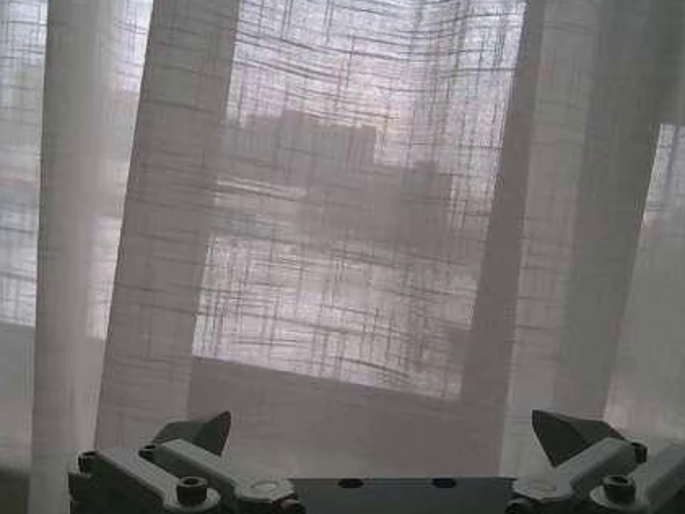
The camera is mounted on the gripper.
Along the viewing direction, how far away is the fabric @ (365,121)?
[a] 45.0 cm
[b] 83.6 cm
a
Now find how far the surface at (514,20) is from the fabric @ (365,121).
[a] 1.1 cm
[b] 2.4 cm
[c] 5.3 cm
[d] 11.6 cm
d
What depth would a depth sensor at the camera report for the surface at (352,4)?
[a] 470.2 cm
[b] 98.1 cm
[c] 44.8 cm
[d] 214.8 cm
c
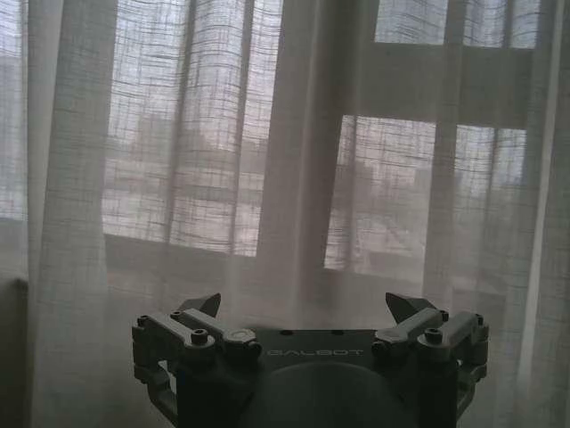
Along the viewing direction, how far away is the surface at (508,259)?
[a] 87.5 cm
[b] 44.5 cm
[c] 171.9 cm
b
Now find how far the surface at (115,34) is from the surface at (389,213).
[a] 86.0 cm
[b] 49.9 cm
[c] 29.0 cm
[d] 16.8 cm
b
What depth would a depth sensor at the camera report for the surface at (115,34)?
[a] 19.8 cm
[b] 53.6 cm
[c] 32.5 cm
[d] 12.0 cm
b
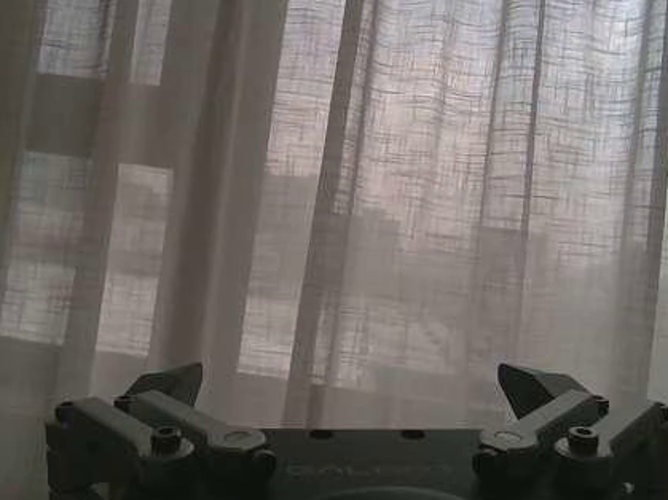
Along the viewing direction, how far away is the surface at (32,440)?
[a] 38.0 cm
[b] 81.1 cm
b
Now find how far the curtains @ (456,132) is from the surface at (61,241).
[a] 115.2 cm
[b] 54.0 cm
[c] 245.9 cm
b
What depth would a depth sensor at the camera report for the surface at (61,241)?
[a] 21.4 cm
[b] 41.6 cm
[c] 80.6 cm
c
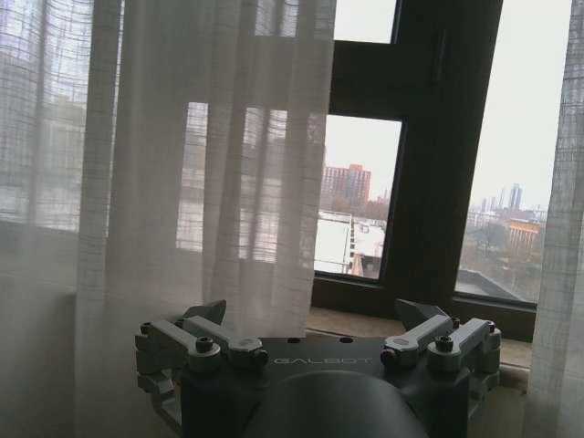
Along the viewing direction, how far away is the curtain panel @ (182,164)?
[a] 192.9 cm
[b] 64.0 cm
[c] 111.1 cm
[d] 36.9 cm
b
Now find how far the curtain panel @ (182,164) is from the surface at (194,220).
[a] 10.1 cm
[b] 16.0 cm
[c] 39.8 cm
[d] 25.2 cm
a
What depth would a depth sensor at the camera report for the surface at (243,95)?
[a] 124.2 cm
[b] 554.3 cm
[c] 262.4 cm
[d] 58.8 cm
d
